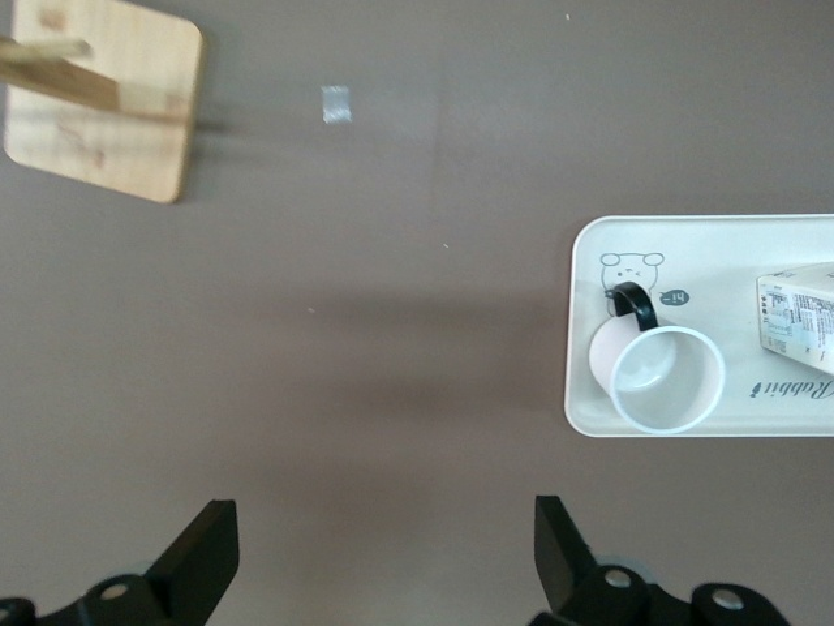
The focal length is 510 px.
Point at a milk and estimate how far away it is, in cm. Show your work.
Pixel: (798, 314)
Edge pixels: (795, 269), (795, 360)
Size in pixels = 360 - 269 = 91 px
Physical size ≈ 8.2 cm
Distance from the camera = focal length * physical size / size in pixels = 510 * 8.2 / 91 = 46.0 cm
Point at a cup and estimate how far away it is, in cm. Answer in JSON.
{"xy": [663, 380], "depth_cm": 49.5}
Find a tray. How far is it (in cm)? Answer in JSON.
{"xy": [588, 327], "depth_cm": 48.5}
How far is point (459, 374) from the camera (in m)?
0.503
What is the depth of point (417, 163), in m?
0.460
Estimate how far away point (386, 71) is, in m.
0.444
